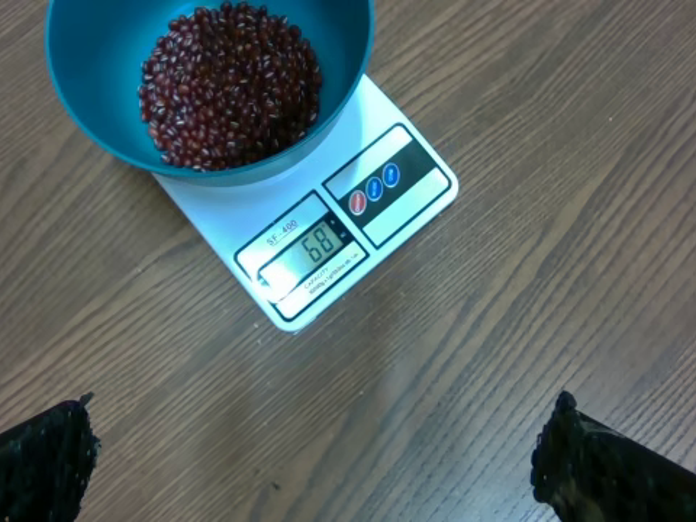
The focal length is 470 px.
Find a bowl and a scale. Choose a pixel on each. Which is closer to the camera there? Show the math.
Bowl: pixel (100, 31), depth: about 26.9 cm
Scale: pixel (300, 229), depth: about 30.0 cm
Compare the depths: 26.9 < 30.0
Closer: bowl
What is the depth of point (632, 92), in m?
0.336
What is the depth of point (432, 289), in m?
0.310
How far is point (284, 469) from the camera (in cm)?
29.0
